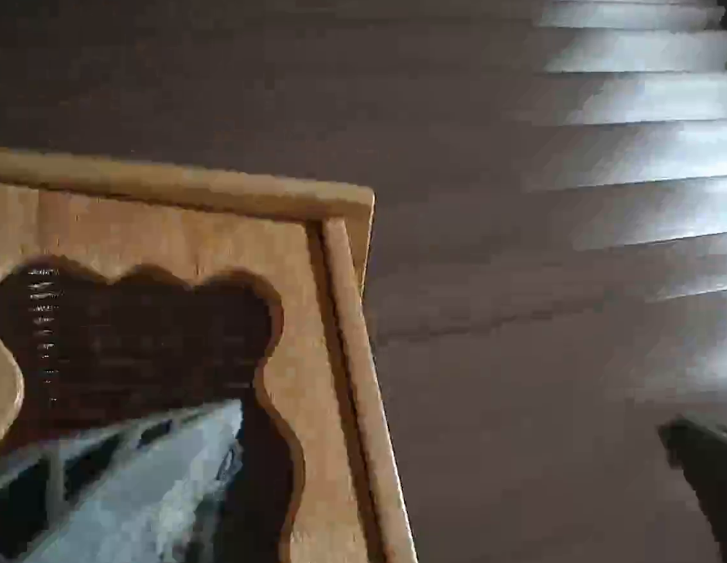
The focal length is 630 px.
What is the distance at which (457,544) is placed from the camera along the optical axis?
112.2 centimetres

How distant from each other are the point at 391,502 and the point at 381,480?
1.2cm

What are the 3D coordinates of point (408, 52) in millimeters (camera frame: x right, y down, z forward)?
(124, -697, 1866)

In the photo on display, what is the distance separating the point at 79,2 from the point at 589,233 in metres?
1.645

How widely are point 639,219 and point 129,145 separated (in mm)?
1311

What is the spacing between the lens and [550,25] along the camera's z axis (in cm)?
205.4

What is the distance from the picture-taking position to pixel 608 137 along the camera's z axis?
174.5 centimetres

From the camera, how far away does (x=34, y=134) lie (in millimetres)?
1539

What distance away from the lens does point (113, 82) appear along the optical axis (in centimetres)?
166.7

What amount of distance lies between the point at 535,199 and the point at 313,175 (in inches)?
22.32

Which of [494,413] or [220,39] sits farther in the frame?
[220,39]

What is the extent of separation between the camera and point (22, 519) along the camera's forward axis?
7.9 cm

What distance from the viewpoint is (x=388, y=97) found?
1715mm

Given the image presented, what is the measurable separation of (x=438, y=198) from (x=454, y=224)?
8.2cm

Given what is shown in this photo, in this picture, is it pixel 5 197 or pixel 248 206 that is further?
pixel 248 206

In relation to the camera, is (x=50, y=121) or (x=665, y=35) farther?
(x=665, y=35)

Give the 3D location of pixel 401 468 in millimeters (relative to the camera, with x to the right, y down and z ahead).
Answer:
(64, 354, 1186)

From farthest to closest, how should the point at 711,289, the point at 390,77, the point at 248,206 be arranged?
1. the point at 390,77
2. the point at 711,289
3. the point at 248,206

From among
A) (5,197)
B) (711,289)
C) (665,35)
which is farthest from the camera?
(665,35)

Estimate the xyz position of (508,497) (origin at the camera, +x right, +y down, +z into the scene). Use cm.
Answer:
(26.9, 41.8, 117.6)

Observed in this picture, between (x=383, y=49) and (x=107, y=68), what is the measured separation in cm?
77.6

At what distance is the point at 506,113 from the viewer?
5.714 ft

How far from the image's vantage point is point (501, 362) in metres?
1.325
